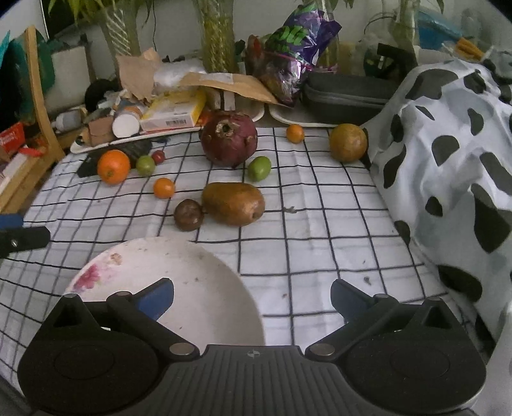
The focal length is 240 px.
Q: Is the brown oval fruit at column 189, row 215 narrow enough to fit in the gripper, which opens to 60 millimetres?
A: Yes.
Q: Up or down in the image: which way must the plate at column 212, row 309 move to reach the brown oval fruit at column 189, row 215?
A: Up.
